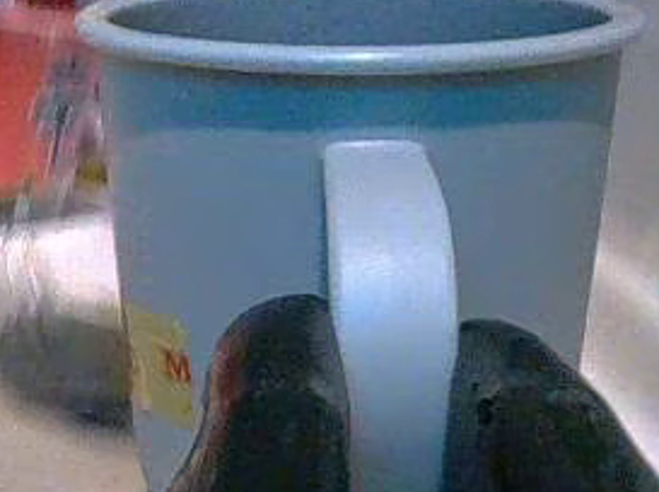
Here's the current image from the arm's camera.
1. Does the camera see pixel (x=133, y=119) at a greater distance than pixel (x=399, y=100)? Write 1 for yes and 0 for no.
1
2. distance from pixel (x=399, y=100) to pixel (x=339, y=295), in cm? No need to be exact.
3
3. Quick one: pixel (x=462, y=334) nearer the lens than pixel (x=597, y=423)? Write 1 for yes and 0 for no.
0
4. What is the distance between the camera and pixel (x=358, y=476), in cm? No need to be exact.
9
